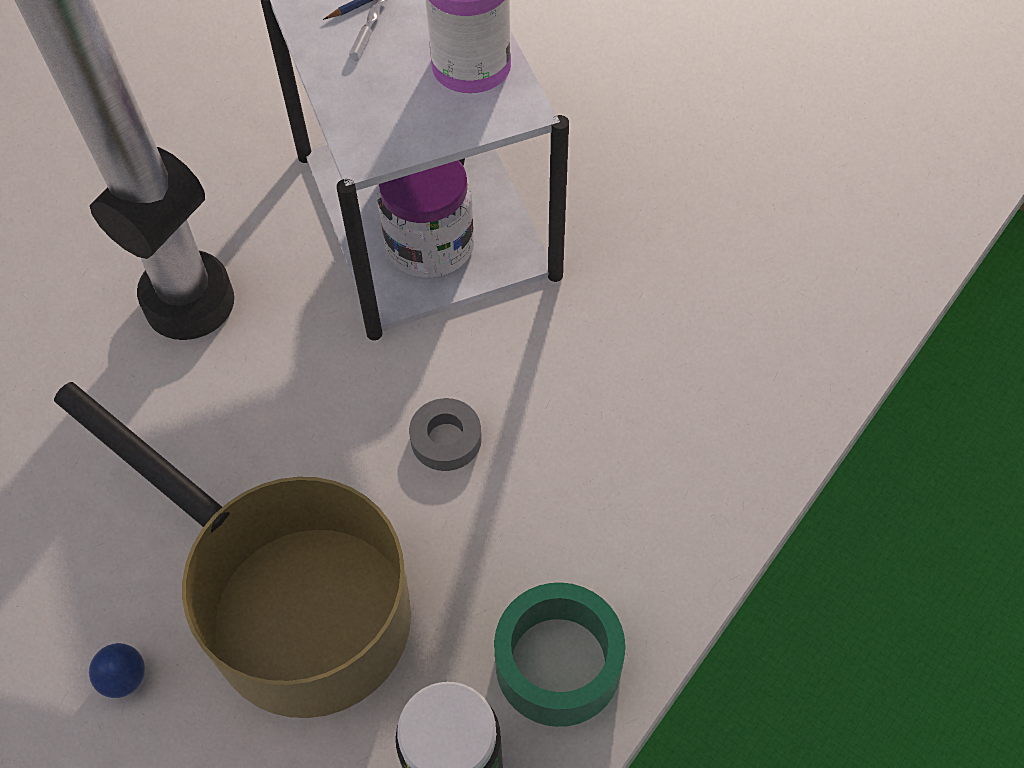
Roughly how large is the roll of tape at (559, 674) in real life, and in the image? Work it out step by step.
Actual size ≈ 11.1 cm
Edge pixels: (559, 582), (559, 726)
Apparent size = 726 - 582 = 144 px
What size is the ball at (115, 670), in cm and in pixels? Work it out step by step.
Actual size ≈ 4.1 cm
Edge pixels: (89, 670), (144, 670)
Apparent size = 144 - 89 = 55 px
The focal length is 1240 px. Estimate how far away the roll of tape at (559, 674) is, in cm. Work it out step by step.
Depth = focal length · actual size / apparent size = 1240 · 11.1 / 144 = 95.6 cm
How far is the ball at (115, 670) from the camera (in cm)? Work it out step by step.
Depth = focal length · actual size / apparent size = 1240 · 4.1 / 55 = 92.4 cm
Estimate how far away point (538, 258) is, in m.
1.21
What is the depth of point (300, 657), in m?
1.01
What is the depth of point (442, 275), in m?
1.20
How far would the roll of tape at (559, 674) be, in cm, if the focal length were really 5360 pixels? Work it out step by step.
Depth = focal length · actual size / apparent size = 5360 · 11.1 / 144 = 413.2 cm
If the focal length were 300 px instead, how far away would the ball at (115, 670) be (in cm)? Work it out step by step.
Depth = focal length · actual size / apparent size = 300 · 4.1 / 55 = 22.4 cm
